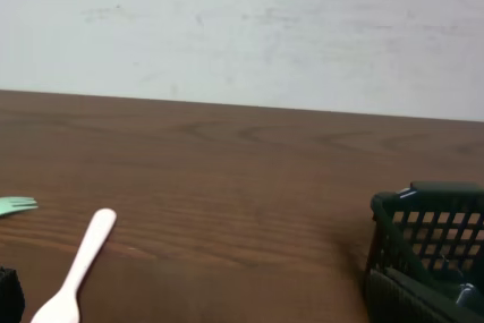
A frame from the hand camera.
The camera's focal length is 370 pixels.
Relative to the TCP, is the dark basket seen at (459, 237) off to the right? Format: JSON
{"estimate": true}
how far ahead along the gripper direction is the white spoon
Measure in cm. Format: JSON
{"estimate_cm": 11}
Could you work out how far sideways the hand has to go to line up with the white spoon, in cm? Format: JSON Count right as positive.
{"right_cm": -9}
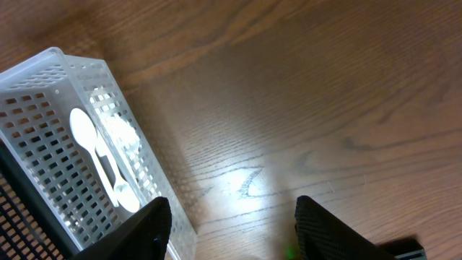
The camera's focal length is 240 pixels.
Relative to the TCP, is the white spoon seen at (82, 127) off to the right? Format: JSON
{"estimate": false}
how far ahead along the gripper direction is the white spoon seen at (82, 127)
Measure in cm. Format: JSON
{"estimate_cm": 25}
